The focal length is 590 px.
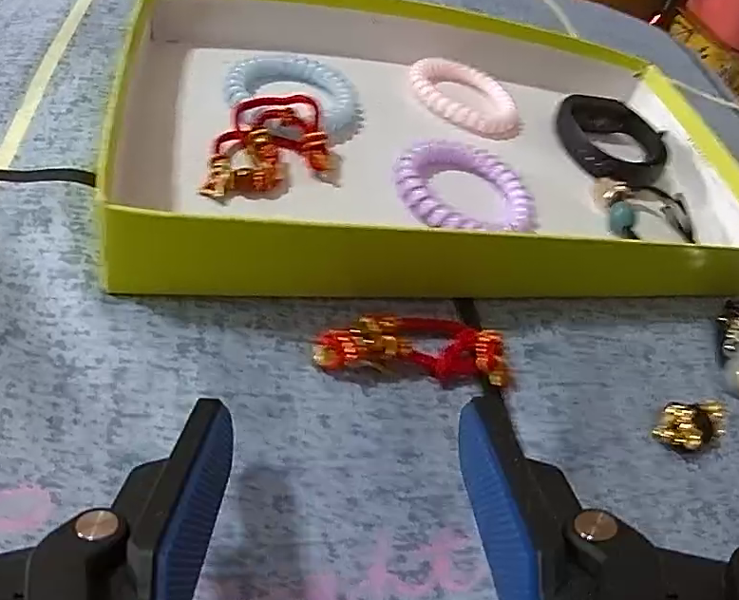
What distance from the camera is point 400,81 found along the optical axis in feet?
0.844

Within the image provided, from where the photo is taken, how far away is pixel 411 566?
0.130 meters

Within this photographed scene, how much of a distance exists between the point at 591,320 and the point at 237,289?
0.120m

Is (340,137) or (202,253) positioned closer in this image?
(202,253)

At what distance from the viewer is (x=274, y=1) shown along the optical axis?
23.4 centimetres

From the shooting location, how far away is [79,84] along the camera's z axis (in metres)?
0.200

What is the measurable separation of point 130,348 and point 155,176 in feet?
0.215

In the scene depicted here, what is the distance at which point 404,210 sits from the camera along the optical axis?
201 mm

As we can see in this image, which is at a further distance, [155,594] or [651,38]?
[651,38]

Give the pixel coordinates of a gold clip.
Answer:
(690, 425)

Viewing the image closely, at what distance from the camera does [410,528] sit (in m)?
0.136

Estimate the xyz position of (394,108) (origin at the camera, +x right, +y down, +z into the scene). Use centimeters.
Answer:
(1.1, -8.1, 24.0)

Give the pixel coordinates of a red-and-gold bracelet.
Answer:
[414,354]

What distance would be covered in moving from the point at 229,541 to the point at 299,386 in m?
0.046

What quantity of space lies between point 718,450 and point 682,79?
333mm

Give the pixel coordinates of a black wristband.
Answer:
[609, 140]

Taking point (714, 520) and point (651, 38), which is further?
point (651, 38)

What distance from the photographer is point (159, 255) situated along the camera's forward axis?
14.3 centimetres

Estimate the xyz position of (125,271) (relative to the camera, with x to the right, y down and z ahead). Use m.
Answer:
(-0.064, -0.007, 0.145)

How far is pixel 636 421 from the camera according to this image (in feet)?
0.576

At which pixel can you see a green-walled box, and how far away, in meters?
(428, 264), 0.166 meters
